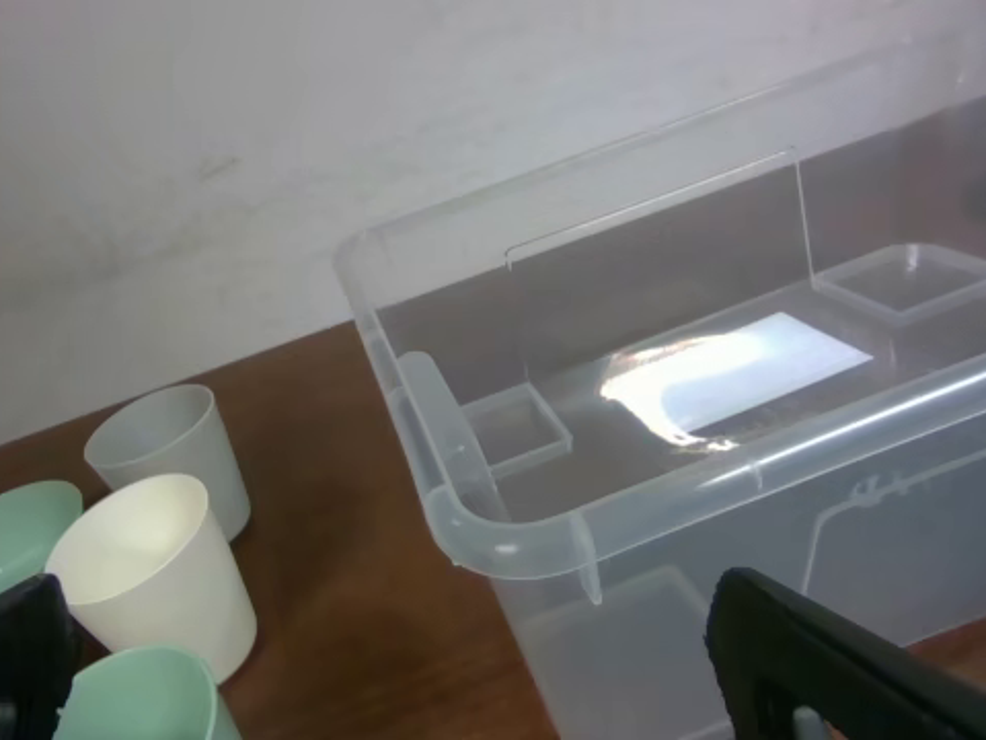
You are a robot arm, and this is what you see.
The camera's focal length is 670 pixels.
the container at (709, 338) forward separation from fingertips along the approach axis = 325 mm
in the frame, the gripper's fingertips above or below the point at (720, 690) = above
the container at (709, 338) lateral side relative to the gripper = right
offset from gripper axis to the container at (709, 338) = 200 mm to the right, then 97 mm down
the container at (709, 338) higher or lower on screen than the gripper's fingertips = higher
